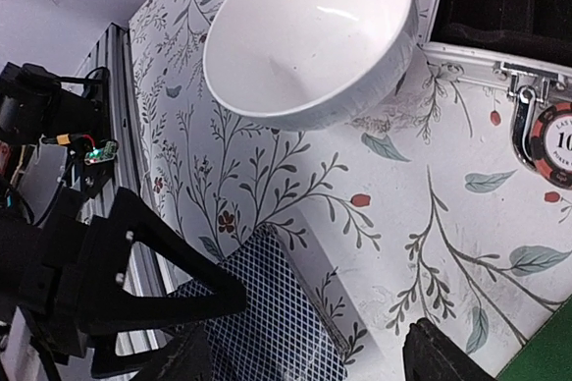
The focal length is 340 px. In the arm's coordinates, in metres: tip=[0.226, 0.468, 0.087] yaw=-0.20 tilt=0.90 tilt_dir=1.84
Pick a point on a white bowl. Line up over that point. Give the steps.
White bowl: pixel (311, 32)
Where the gripper would land: (381, 312)
Offset right in the image: about -0.024 m
Offset up in the image: about 0.170 m
Image right, in the arm's axes = (cos(yaw), sin(yaw)) = (cos(-0.20), sin(-0.20)) = (0.980, -0.199)
Image up, in the arm's axes = (-sin(yaw), cos(yaw)) = (0.199, 0.980)
Move = offset right * image right + offset up * image up = -0.024 * (0.980, -0.199) + 0.170 * (0.199, 0.980) = (0.010, 0.171) m
Goal = tip + move = (0.226, 0.468) + (0.010, 0.171) = (0.236, 0.639) m
Distance to move = sqrt(0.010^2 + 0.171^2) = 0.171 m
Lined up to begin with (within 0.02 m)? 0.171 >= 0.02, so no
